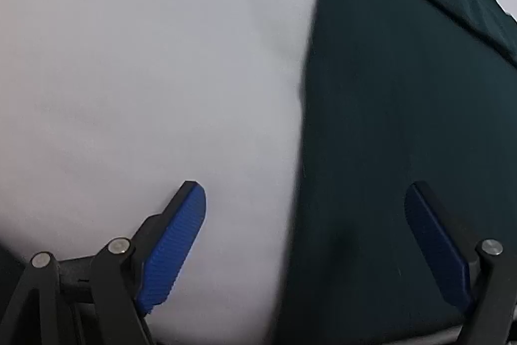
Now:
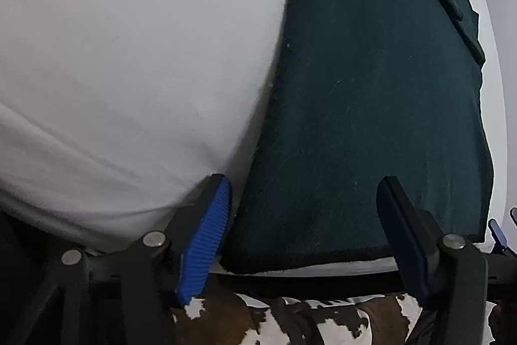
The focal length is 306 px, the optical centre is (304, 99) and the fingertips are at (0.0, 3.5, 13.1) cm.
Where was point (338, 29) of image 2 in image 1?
[363, 128]
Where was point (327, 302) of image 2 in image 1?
out of view
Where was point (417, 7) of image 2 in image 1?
[459, 63]
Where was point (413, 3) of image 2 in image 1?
[453, 61]
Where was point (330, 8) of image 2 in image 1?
[351, 110]
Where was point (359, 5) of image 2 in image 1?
[386, 93]
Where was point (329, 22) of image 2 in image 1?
[352, 124]
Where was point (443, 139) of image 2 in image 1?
[510, 191]
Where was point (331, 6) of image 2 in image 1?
[352, 107]
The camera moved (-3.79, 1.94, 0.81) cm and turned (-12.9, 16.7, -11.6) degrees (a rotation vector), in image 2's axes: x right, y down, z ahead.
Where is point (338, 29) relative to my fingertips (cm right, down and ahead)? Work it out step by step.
Same point in image 1: (363, 128)
Lens distortion: small
With the camera's turn undone = (363, 128) rotated by (12.9, -16.7, 11.6) degrees = (273, 61)
Parallax in x = 273 − 338 = -65 px
Pixels from centre = 273 − 304 = -31 px
Depth = (focal length × move right − pixels from centre × move ahead) ÷ parallax = (306 × (-3.79) − (-31) × 0.81) ÷ (-65) = (-1159.74 − (-25.11)) ÷ (-65) = -1134.63 ÷ (-65) = 17.5 cm
Right of the camera = (x − centre x) × depth ÷ focal length = (338 − 304) × 17.5 ÷ 306 = 1.9 cm
Down from the camera = (y − centre y) × depth ÷ focal length = (29 − 99) × 17.5 ÷ 306 = -4.0 cm
From the fingertips = (right, down, depth) − fingertips = (1.9, -4.0, 17.5) − (0.0, 3.5, 13.1) = (1.9, -7.5, 4.4) cm
Is that point where the fingertips would close? no
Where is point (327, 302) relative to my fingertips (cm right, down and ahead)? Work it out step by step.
Same point in image 1: out of view, so can't triangulate
Estimated depth ≈ 25.7 cm
Right of the camera ≈ 2.3 cm
Down from the camera ≈ 20.4 cm
From the fingertips = (right, down, depth) − fingertips = (2.3, 20.4, 25.7) − (0.0, 3.5, 13.1) = (2.3, 16.9, 12.6) cm
Is that point where the fingertips would close? no
